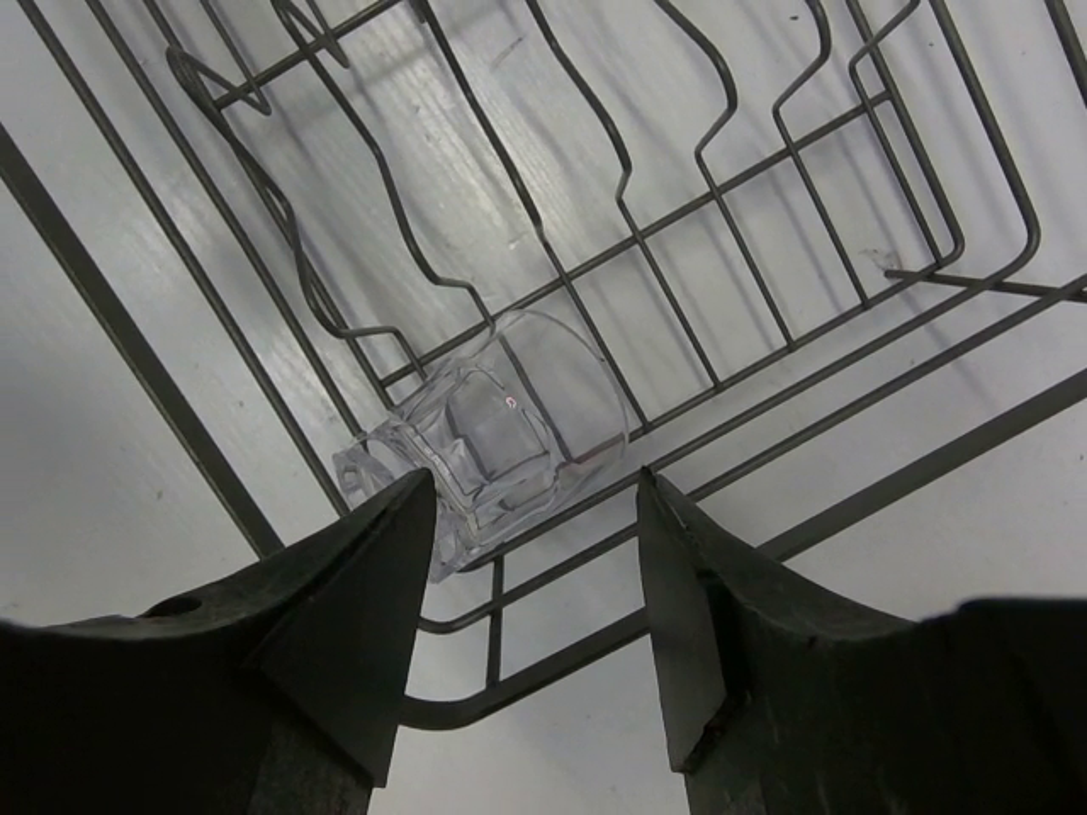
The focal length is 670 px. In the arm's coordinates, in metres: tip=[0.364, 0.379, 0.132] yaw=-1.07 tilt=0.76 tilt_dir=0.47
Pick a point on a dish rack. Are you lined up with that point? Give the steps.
Dish rack: pixel (382, 352)
Going straight down, the gripper lands at: (539, 417)
Offset right in the picture: about -0.061 m
Offset up in the picture: about 0.026 m
Picture right, in the arm's axes = (cos(yaw), sin(yaw)) = (cos(-1.07), sin(-1.07)) = (0.480, -0.877)
Picture up, in the arm's axes = (-sin(yaw), cos(yaw)) = (0.877, 0.480)
Move = offset right * picture right + offset up * picture up = -0.061 * (0.480, -0.877) + 0.026 * (0.877, 0.480) = (-0.006, 0.066) m
New position = tip + move = (0.364, 0.379) + (-0.006, 0.066) = (0.358, 0.445) m
Length of the move = sqrt((-0.006)^2 + 0.066^2) = 0.066 m
Lined up (within 0.02 m)? 0.066 >= 0.02, so no
